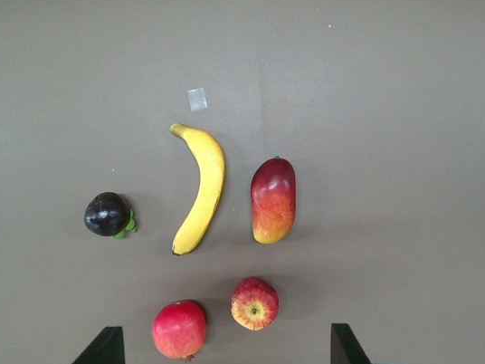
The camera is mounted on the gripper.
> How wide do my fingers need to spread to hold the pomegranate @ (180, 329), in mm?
around 76 millimeters
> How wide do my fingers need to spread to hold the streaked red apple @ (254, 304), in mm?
around 69 millimeters
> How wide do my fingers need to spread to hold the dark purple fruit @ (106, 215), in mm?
around 58 millimeters
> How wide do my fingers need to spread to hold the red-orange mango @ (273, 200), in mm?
around 62 millimeters
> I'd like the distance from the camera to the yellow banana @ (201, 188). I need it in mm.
around 493 millimeters
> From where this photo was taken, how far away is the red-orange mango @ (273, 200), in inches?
around 18.5 inches
